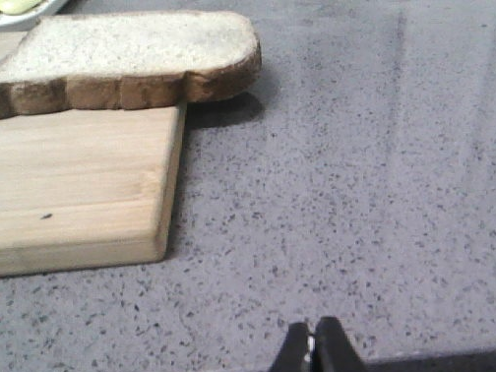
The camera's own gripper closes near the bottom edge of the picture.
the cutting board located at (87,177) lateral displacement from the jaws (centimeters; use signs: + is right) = -9.7
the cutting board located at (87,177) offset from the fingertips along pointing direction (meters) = 0.099
